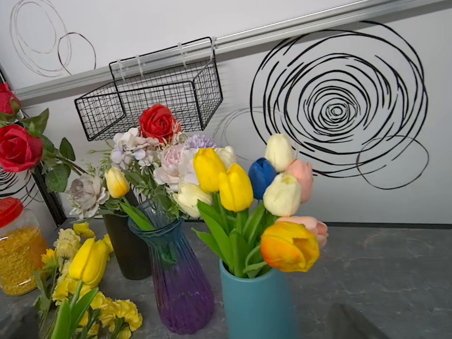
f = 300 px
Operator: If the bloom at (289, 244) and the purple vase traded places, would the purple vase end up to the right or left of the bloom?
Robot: right
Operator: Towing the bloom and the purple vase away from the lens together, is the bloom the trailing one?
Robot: yes
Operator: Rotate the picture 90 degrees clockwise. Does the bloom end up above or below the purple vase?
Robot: below
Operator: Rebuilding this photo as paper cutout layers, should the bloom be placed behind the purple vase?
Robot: no
